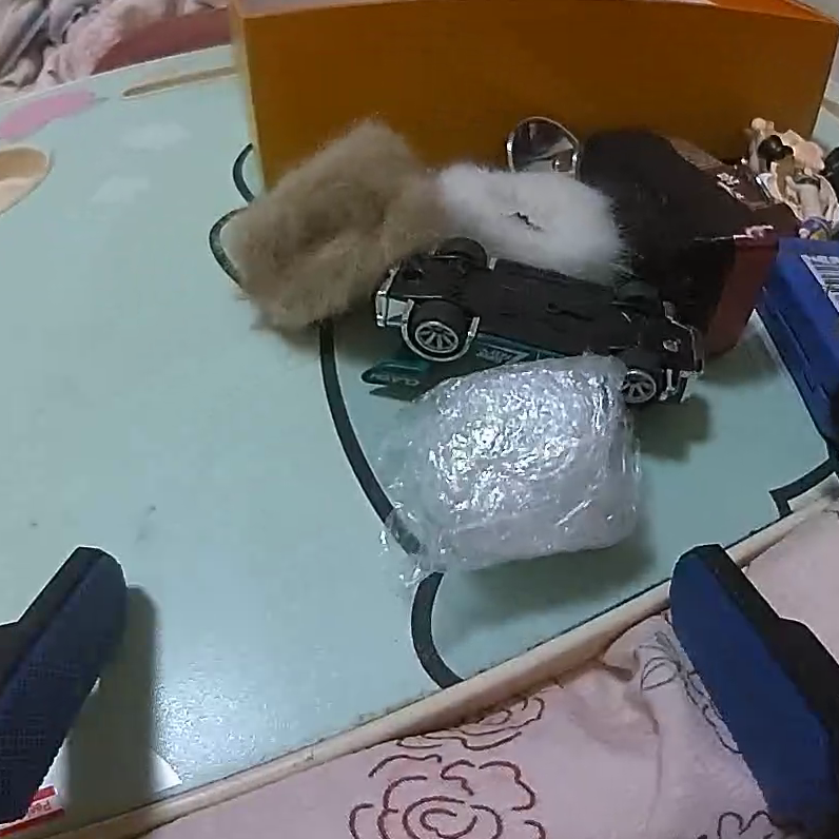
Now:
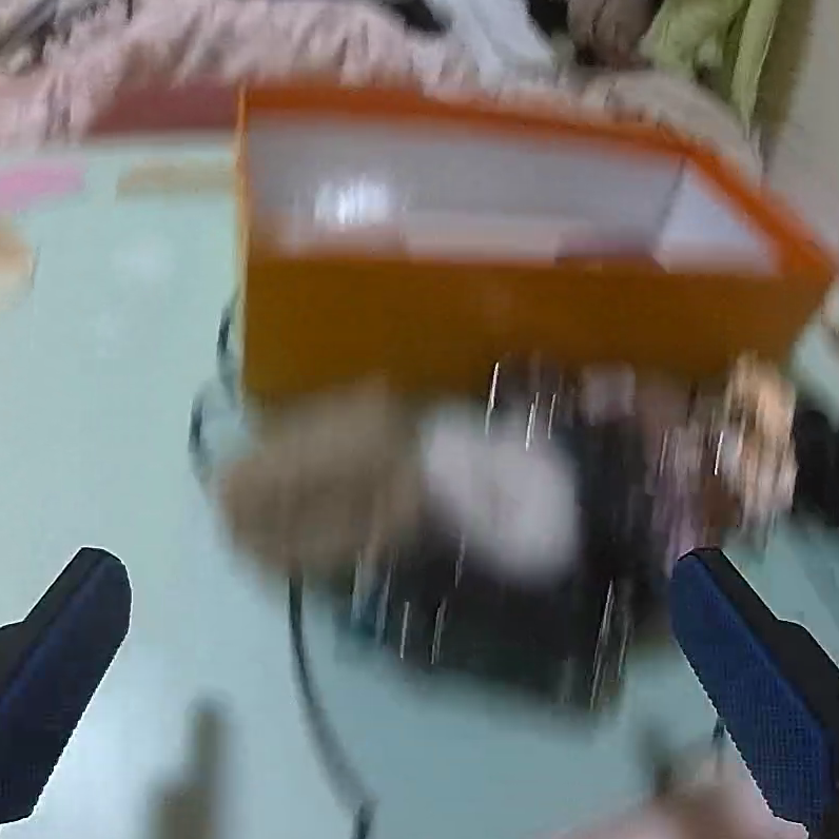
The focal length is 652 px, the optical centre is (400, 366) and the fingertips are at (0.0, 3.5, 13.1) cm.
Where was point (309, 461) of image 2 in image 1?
[314, 189]
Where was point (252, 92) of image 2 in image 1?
out of view
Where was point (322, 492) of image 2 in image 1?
[329, 213]
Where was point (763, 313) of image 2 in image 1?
[775, 69]
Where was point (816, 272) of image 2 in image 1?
[821, 24]
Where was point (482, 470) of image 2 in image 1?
[502, 187]
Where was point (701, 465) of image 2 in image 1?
[737, 184]
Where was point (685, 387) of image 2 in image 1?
[713, 151]
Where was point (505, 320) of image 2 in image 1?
[510, 81]
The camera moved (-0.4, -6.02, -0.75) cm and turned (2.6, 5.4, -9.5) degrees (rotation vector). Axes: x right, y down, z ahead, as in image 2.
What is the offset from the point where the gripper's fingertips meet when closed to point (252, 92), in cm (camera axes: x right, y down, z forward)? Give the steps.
Match in image 1: out of view, so can't triangulate
Estimated depth ≈ 24.3 cm
Right of the camera ≈ -6.0 cm
Down from the camera ≈ -11.1 cm
From the fingertips = (right, down, depth) − fingertips = (-6.0, -11.1, 24.3) − (0.0, 3.5, 13.1) = (-6.0, -14.6, 11.2) cm
Would closing now pinch that exact spot? no
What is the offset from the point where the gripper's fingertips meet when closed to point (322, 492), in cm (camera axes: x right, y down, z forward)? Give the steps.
Match in image 1: (329, 213)
Lens distortion: small
With the camera's turn undone = (329, 213) rotated by (-2.6, -5.4, 9.5) degrees = (291, 227)
Parallax in y = 227 − 492 = -265 px
Pixels from centre = 227 − 366 = -139 px
Depth = (focal length × move down − pixels from centre × move ahead) ÷ parallax = (652 × (-6.02) − (-139) × (-0.75)) ÷ (-265) = (-3925.04 − 104.25) ÷ (-265) = -4029.29 ÷ (-265) = 15.2 cm
Right of the camera = (x − centre x) × depth ÷ focal length = (322 − 400) × 15.2 ÷ 652 = -1.8 cm
Down from the camera = (y − centre y) × depth ÷ focal length = (492 − 366) × 15.2 ÷ 652 = 2.9 cm
From the fingertips = (right, down, depth) − fingertips = (-1.8, 2.9, 15.2) − (0.0, 3.5, 13.1) = (-1.8, -0.6, 2.1) cm
Would closing now pinch that exact spot? no
